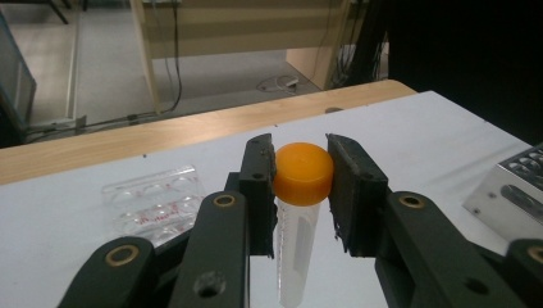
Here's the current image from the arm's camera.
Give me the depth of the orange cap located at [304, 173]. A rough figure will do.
Somewhere near 10 cm.
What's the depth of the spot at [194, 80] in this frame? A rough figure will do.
I'd say 195 cm.
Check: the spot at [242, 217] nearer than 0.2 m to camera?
Yes.
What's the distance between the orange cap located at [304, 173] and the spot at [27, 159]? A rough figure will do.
43 cm
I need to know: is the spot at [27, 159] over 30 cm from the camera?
Yes.
